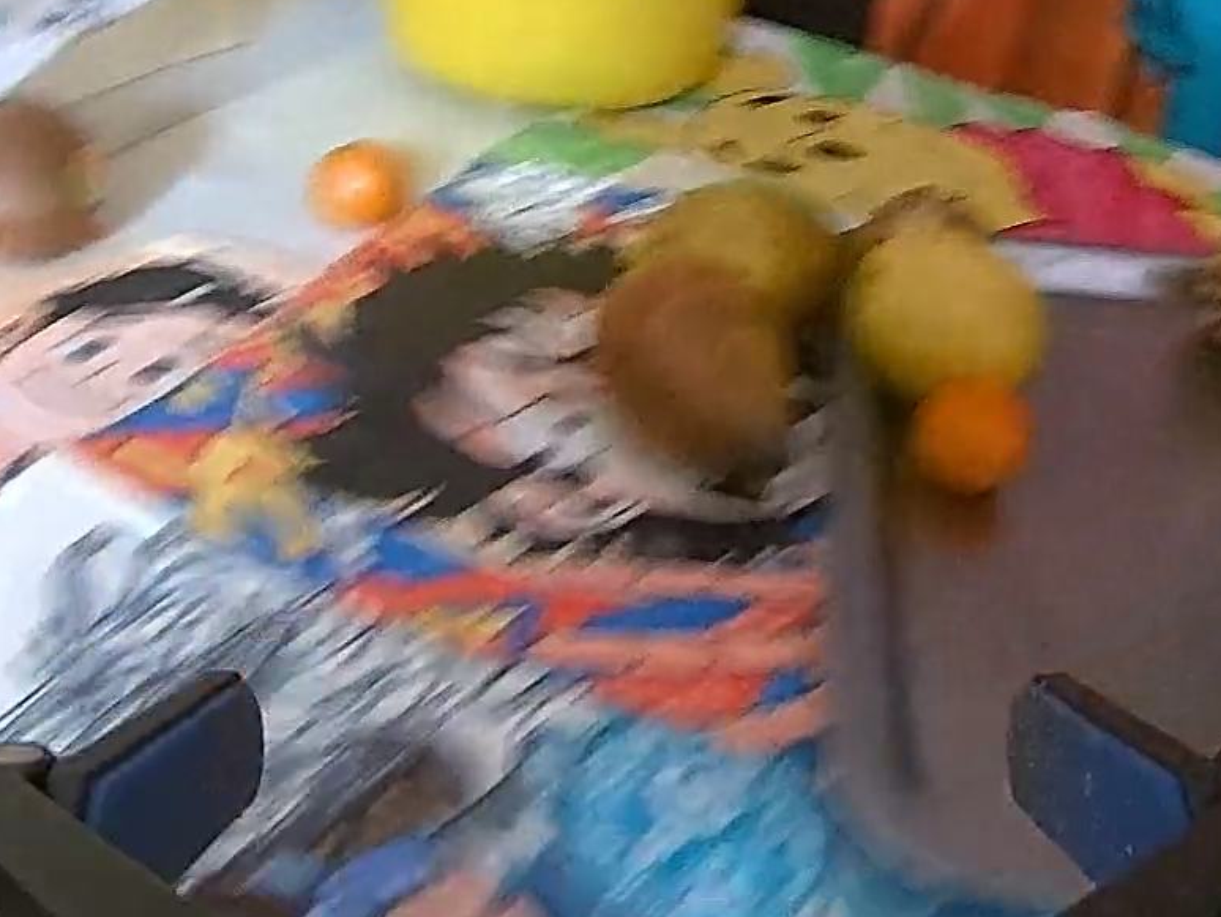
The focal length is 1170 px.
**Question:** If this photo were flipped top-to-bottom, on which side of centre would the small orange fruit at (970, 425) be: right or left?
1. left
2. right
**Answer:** 2

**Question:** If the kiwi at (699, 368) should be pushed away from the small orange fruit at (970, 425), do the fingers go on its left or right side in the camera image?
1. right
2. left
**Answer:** 1

